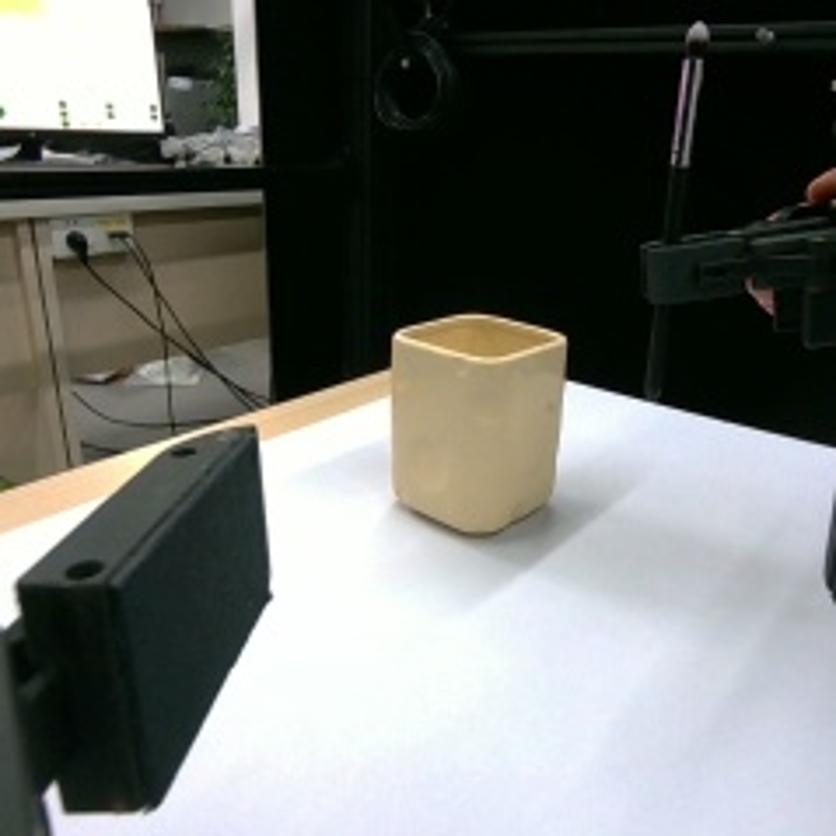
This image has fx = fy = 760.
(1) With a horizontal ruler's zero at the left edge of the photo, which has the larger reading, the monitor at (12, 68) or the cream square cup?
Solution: the cream square cup
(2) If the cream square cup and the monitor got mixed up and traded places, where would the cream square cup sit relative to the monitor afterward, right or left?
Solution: left
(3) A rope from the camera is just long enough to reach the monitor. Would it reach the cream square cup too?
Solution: yes
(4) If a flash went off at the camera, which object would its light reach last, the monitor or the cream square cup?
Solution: the monitor
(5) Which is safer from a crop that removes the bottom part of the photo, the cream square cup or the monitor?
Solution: the monitor
